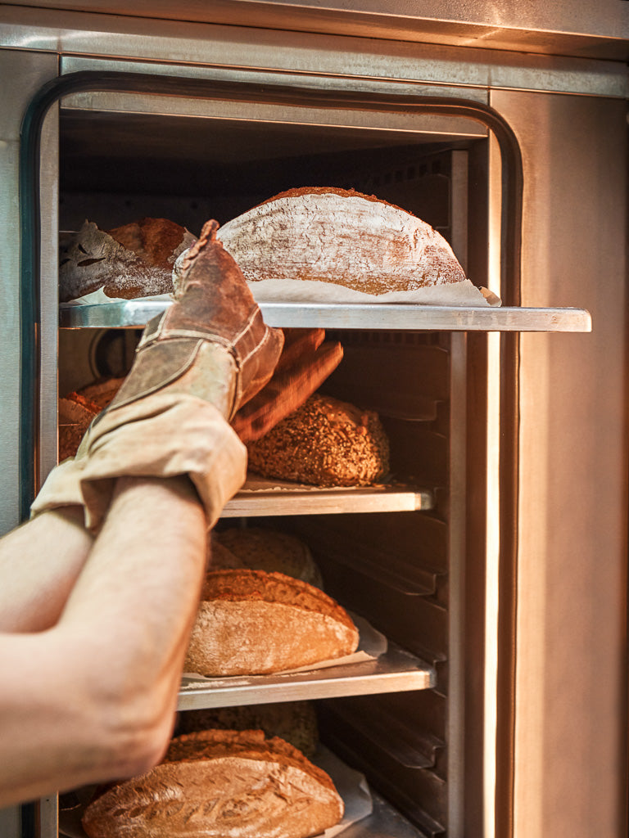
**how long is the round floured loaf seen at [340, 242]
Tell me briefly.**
0.9 feet.

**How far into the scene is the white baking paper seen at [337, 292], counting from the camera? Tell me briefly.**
4.8 feet or so.

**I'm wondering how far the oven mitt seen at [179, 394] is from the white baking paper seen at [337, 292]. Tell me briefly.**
Roughly 1.4 feet.

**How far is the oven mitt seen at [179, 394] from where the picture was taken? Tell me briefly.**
Maybe 3.5 feet.

